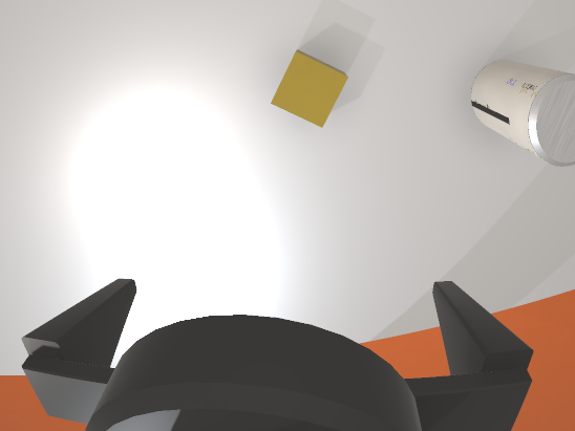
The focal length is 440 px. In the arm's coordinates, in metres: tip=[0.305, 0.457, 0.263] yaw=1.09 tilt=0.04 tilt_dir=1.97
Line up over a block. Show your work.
Block: pixel (310, 88)
Spot straight below the gripper: (297, 131)
Offset right in the image ≈ 0.011 m
Offset up in the image ≈ 0.044 m
Image right, in the arm's axes = (cos(yaw), sin(yaw)) = (cos(1.09), sin(1.09)) = (0.462, 0.887)
Image up, in the arm's axes = (-sin(yaw), cos(yaw)) = (-0.887, 0.462)
Move = offset right * image right + offset up * image up = 0.011 * (0.462, 0.887) + 0.044 * (-0.887, 0.462) = (-0.034, 0.030) m
Target = tip + move = (0.305, 0.457) + (-0.034, 0.030) = (0.271, 0.487) m
Distance to move = sqrt((-0.034)^2 + 0.030^2) = 0.045 m
Lined up already (within 0.02 m)? 0.045 >= 0.02, so no
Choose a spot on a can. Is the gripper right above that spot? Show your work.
Can: pixel (540, 110)
Spot straight below the gripper: (297, 131)
Offset right in the image ≈ 0.163 m
Offset up in the image ≈ 0.043 m
Image right, in the arm's axes = (cos(yaw), sin(yaw)) = (cos(1.09), sin(1.09)) = (0.462, 0.887)
Image up, in the arm's axes = (-sin(yaw), cos(yaw)) = (-0.887, 0.462)
Move = offset right * image right + offset up * image up = 0.163 * (0.462, 0.887) + 0.043 * (-0.887, 0.462) = (0.037, 0.164) m
Target = tip + move = (0.305, 0.457) + (0.037, 0.164) = (0.342, 0.621) m
Distance to move = sqrt(0.037^2 + 0.164^2) = 0.168 m
Lined up (within 0.02 m)? 0.168 >= 0.02, so no
